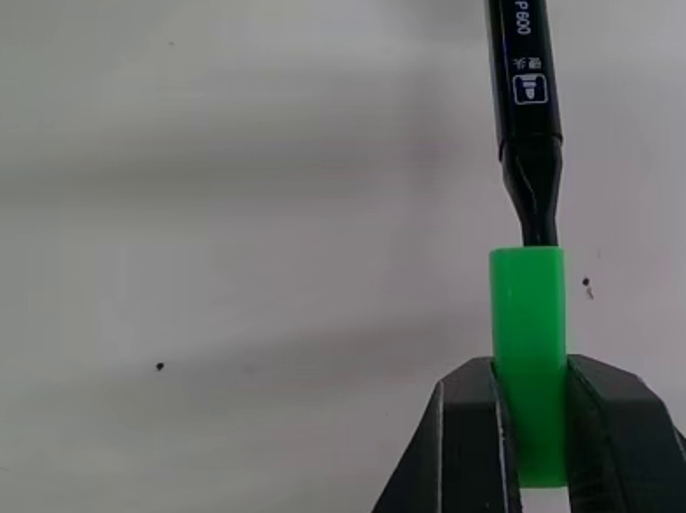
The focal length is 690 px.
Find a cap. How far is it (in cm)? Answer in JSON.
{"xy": [529, 363], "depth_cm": 9.5}
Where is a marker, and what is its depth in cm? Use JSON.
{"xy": [519, 65], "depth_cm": 12.1}
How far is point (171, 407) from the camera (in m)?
0.147
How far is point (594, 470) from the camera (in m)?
0.074
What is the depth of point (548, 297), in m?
0.097
